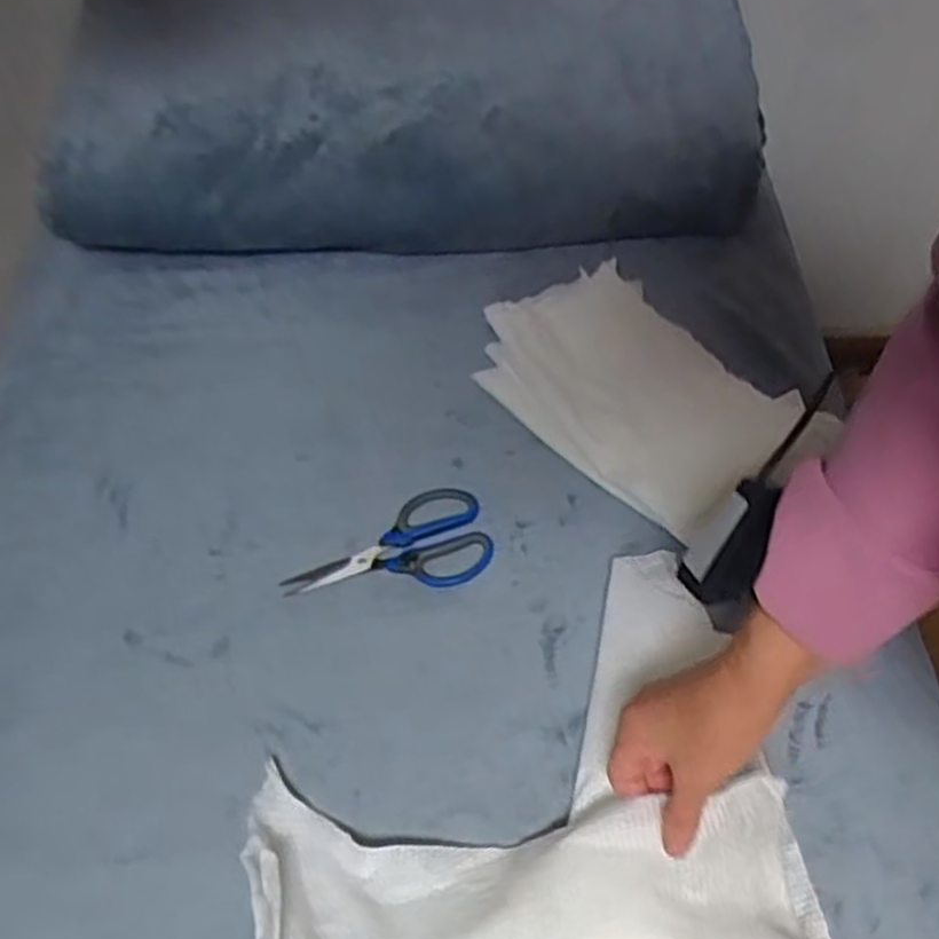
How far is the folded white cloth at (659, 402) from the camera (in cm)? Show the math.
Opposite edges: (501, 303), (750, 478)
Actual size across the view ≈ 24.0 cm
Apparent size = √((750 − 501)² + (478 − 303)²) = 304 px
Focal length ≈ 890 px
Distance from the camera = focal length × actual size / apparent size = 890 × 24.0 / 304 = 70.3 cm
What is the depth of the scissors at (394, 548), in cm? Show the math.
Opposite edges: (280, 589), (480, 513)
Actual size across the view ≈ 15.4 cm
Apparent size = √((480 − 280)² + (589 − 513)²) = 214 px
Distance from the camera = focal length × actual size / apparent size = 890 × 15.4 / 214 = 64.0 cm
